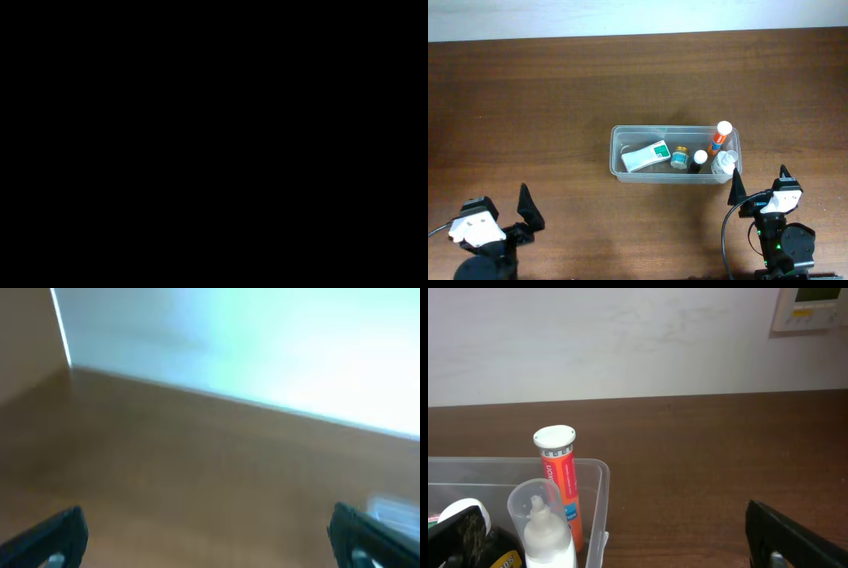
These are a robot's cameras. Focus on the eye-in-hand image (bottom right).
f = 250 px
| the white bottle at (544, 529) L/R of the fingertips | left |
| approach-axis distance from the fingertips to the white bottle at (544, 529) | 3.9 centimetres |
